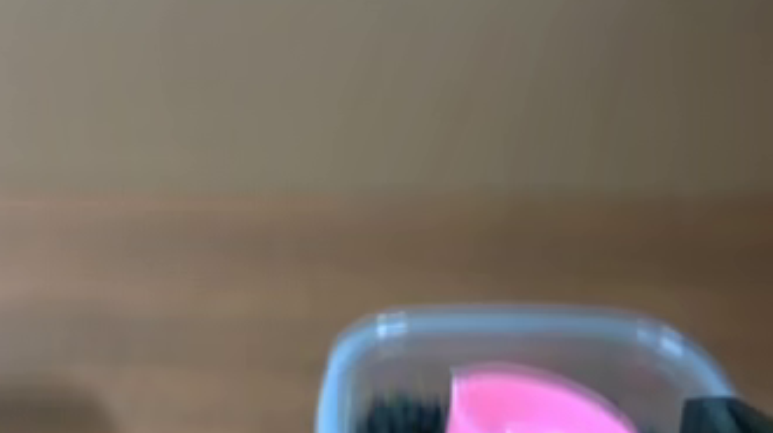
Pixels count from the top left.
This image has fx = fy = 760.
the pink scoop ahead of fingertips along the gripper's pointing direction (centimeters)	17.1
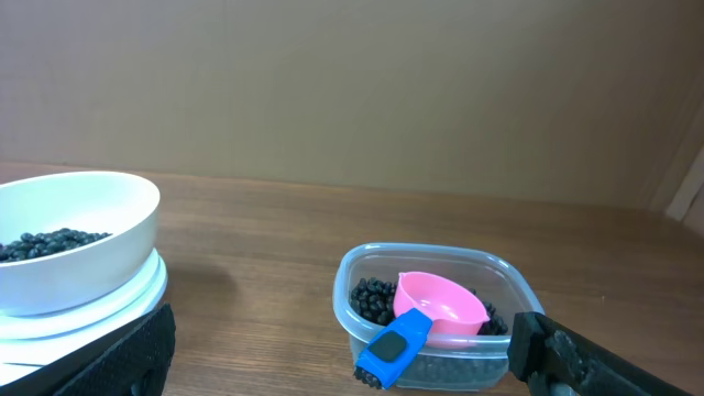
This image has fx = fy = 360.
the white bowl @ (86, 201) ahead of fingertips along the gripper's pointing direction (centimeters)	26.2
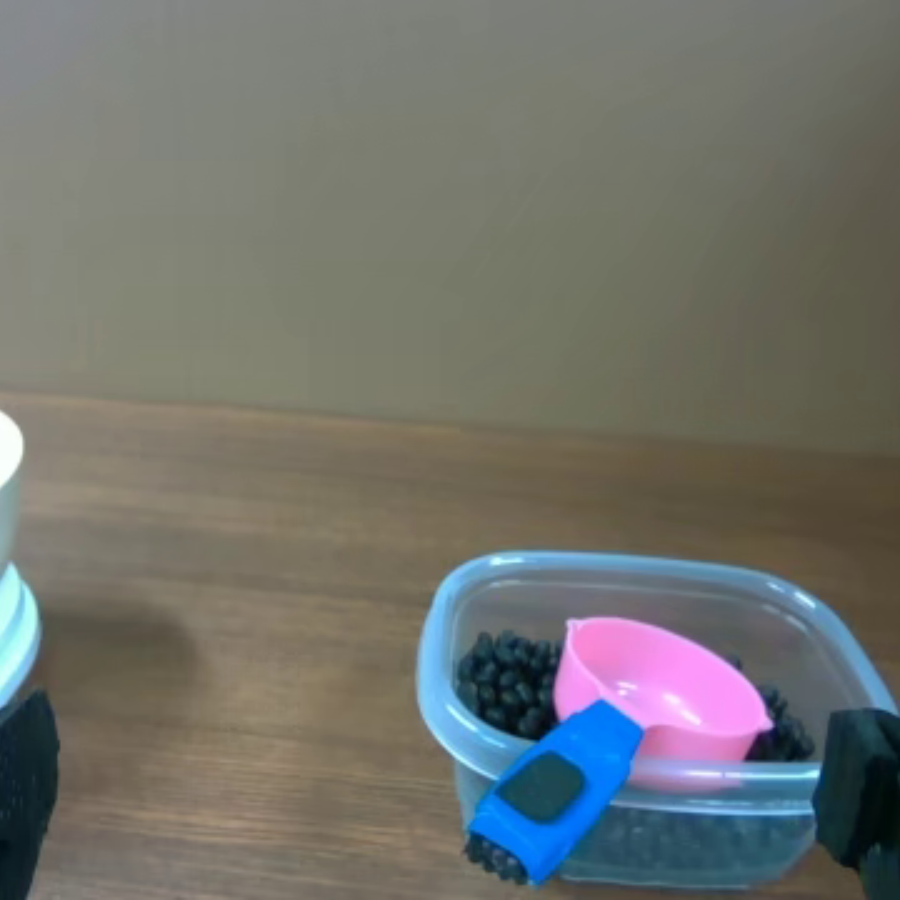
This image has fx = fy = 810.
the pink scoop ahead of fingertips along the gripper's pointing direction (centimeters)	17.9
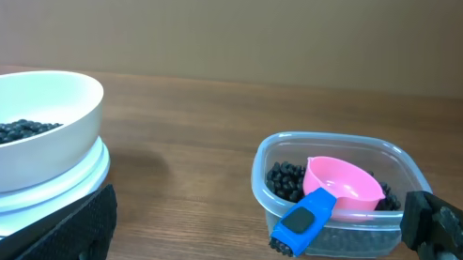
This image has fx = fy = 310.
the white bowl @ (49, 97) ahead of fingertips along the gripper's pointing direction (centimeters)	26.4
